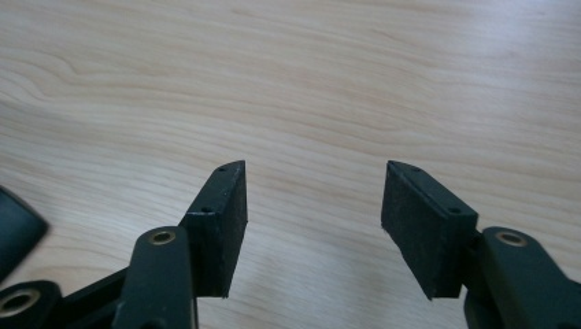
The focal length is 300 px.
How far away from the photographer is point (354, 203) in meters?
0.142

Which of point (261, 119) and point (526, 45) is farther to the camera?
point (526, 45)

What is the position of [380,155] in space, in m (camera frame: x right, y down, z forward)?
(0.048, -0.005, 0.158)

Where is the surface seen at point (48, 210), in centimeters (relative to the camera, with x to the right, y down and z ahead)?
(-11.9, 2.3, 14.6)

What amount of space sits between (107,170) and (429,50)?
0.220 metres

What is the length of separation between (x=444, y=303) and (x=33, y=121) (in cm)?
24.2

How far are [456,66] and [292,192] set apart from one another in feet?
0.477

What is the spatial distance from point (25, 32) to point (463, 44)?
34.3cm

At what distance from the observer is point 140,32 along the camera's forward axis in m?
0.237

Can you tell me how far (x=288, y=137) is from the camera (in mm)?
167

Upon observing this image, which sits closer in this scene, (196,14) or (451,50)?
(451,50)

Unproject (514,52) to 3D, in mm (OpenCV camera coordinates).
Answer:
(155, -77, 204)

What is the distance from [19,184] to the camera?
0.509ft

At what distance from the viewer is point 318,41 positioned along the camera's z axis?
22.0 cm

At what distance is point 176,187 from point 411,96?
0.479 ft

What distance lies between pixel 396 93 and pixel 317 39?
7.8 centimetres

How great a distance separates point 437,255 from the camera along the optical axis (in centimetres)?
7.0

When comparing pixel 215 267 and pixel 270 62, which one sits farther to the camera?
pixel 270 62

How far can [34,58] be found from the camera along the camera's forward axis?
0.726 ft

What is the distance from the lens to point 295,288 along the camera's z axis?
12.0 cm

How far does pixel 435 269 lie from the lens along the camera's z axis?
71 mm

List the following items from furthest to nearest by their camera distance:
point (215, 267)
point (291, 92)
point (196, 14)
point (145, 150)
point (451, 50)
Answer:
point (196, 14), point (451, 50), point (291, 92), point (145, 150), point (215, 267)

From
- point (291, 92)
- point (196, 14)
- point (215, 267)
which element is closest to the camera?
point (215, 267)
